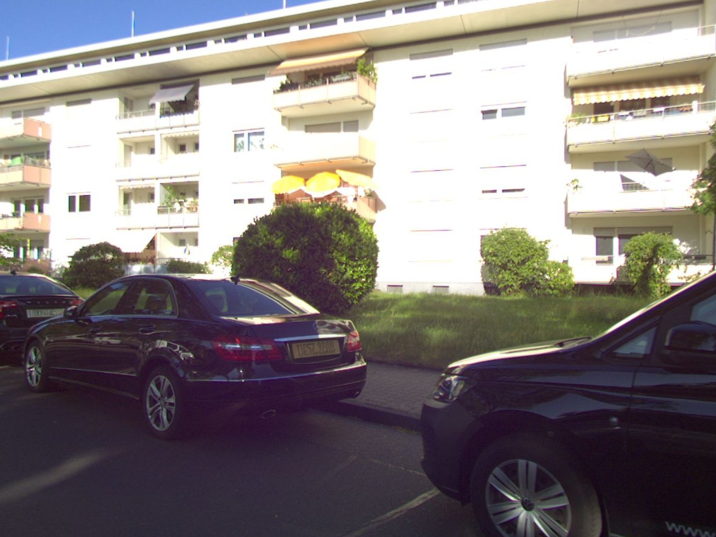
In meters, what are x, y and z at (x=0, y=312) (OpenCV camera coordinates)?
(-5.18, 0.62, 7.72)

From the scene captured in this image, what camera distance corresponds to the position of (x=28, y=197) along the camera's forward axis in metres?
34.1

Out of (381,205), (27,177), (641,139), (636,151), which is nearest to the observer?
(641,139)

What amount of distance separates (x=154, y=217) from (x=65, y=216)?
683 centimetres

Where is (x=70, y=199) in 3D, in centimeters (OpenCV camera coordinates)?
(-1848, -430, 3428)

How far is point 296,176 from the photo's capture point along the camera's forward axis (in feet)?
91.9

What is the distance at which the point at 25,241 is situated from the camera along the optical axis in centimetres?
3430

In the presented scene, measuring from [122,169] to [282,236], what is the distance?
2304cm

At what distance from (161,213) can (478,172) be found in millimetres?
17738

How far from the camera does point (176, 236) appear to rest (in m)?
31.8

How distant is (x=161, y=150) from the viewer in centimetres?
3063

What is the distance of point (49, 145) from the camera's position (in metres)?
33.6

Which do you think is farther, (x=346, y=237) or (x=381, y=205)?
(x=381, y=205)

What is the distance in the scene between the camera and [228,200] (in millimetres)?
28939

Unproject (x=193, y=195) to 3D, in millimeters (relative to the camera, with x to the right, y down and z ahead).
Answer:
(-9686, -4173, 31535)

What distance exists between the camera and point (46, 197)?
111 ft

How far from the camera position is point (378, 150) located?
85.9 ft

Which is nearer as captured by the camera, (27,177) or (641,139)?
(641,139)

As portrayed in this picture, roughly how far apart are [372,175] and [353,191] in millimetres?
1287

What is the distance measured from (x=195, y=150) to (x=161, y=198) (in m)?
3.43

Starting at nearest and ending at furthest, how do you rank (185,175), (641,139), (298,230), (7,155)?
(298,230) → (641,139) → (185,175) → (7,155)

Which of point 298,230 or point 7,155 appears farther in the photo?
point 7,155

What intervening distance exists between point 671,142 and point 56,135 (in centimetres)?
3329
